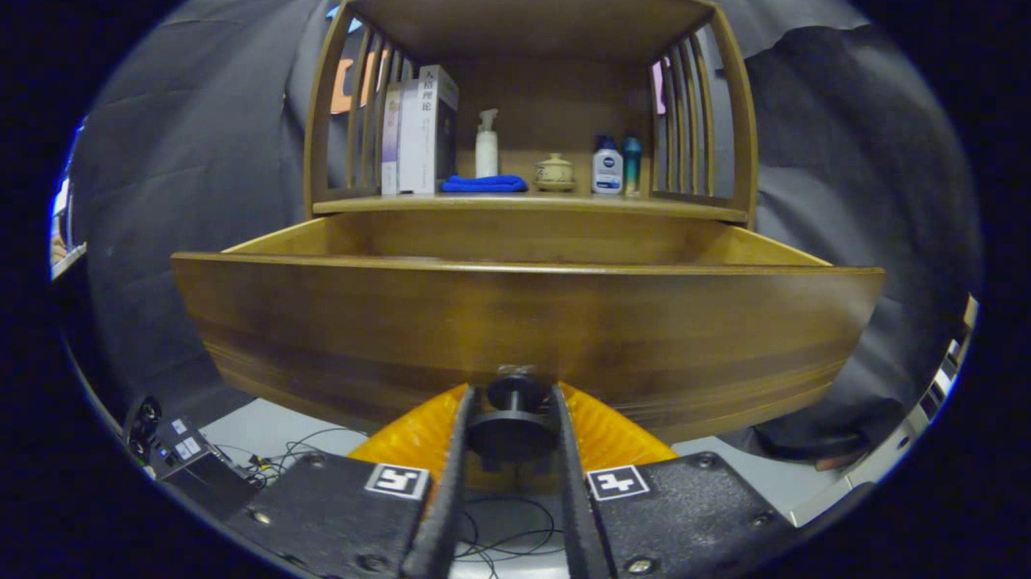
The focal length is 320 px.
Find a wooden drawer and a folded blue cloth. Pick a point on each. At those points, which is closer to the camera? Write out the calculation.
Wooden drawer: pixel (528, 327), depth ≈ 13.4 cm
Folded blue cloth: pixel (483, 185), depth ≈ 50.8 cm
Compare the depths: 13.4 < 50.8
Answer: wooden drawer
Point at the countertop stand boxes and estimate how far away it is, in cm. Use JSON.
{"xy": [422, 132], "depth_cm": 46.9}
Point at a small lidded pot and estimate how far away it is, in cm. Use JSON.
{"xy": [555, 173], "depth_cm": 56.7}
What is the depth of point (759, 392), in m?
0.151
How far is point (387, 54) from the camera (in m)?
0.427
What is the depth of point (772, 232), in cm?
73.5
